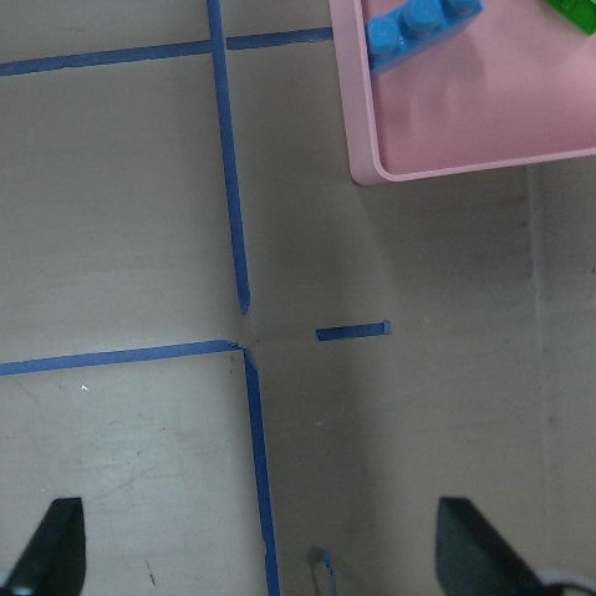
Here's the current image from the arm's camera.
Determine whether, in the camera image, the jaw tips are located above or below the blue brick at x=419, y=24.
Below

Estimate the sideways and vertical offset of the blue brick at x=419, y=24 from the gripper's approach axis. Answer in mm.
Right 123 millimeters, up 219 millimeters

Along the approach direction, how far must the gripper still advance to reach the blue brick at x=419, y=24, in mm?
264 millimeters

